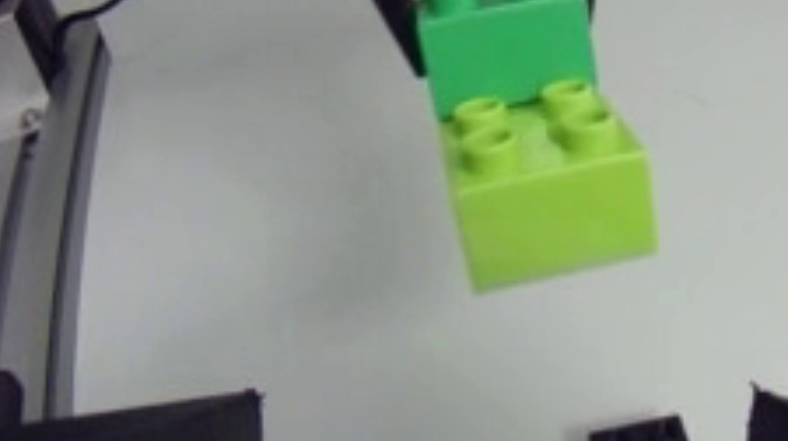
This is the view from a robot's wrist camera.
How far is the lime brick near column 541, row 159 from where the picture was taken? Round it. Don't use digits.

thirteen centimetres

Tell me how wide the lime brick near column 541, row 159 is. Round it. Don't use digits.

three centimetres

